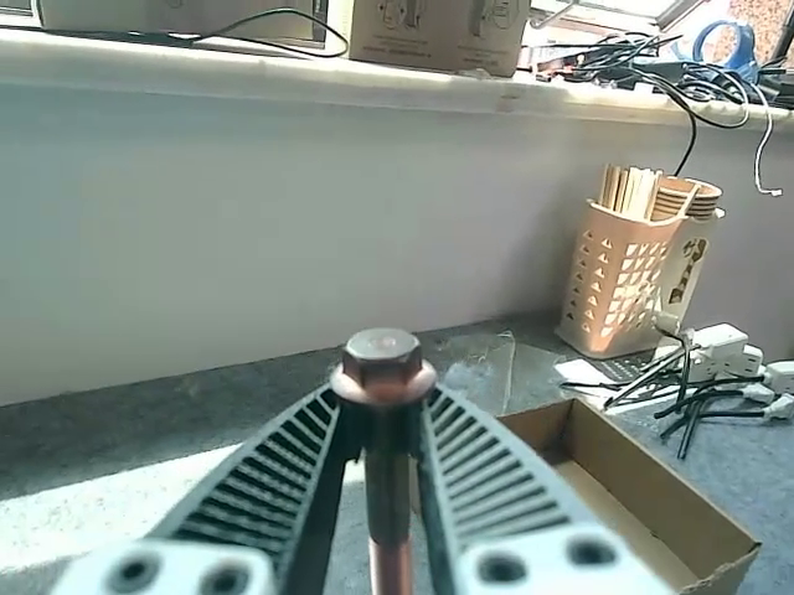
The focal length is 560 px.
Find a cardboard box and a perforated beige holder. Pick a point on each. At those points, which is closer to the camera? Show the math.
Cardboard box: at (682, 536), depth: about 36.3 cm
Perforated beige holder: at (622, 251), depth: about 55.0 cm
Compare the depths: 36.3 < 55.0
Answer: cardboard box
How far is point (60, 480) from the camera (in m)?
0.38
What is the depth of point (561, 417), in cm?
43.8
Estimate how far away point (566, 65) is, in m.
0.69
